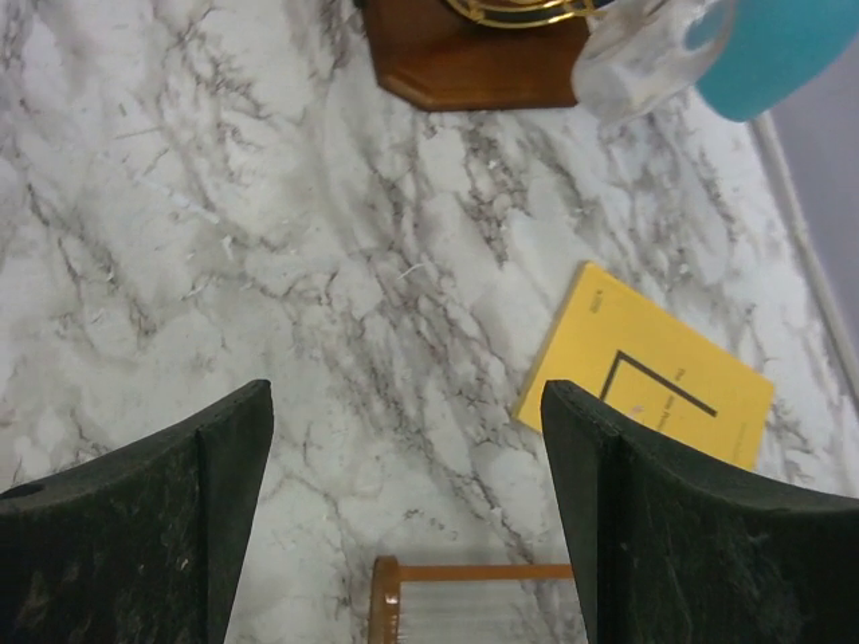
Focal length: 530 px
> Is the marble at 228,213 less than 200 mm away from the gripper tips or not? Yes or no?
No.
> Give me the side offset to the yellow booklet at 615,342, measured from the fingertips. Use a full sentence.
The left/right gap between the gripper fingers and the yellow booklet at 615,342 measures 160 mm to the right.
> What's the distance to the yellow booklet at 615,342 from the camera position? Tell me briefly.
The depth of the yellow booklet at 615,342 is 432 mm.
